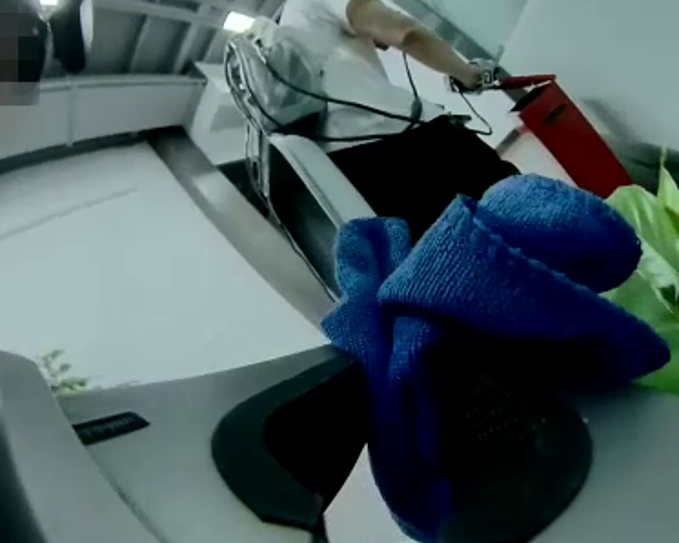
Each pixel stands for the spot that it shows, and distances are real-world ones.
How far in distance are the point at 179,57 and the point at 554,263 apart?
11.966 feet

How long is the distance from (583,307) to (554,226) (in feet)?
0.08

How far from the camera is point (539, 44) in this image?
0.59m

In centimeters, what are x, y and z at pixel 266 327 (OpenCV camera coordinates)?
(-68.6, 52.8, 272.6)

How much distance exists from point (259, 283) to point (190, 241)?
801 millimetres

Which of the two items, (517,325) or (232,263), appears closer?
(517,325)

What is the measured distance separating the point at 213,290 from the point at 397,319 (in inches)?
110.59

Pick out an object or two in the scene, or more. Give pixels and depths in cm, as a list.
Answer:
- bunched blue cloth (499, 265): 7.0 cm

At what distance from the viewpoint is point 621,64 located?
31.3 centimetres

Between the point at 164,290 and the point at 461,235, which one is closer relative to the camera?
the point at 461,235

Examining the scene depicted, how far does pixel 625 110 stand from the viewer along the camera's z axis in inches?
17.79

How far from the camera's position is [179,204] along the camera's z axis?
111.75 inches

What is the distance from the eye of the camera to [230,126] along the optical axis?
3.19 meters

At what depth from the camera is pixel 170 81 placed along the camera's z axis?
7.519 feet

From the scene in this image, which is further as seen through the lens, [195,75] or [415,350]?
[195,75]

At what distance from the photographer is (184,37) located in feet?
7.06

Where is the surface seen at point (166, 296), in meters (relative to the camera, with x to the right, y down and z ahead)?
(-1.506, 0.261, 2.394)

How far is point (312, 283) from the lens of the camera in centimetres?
322.1
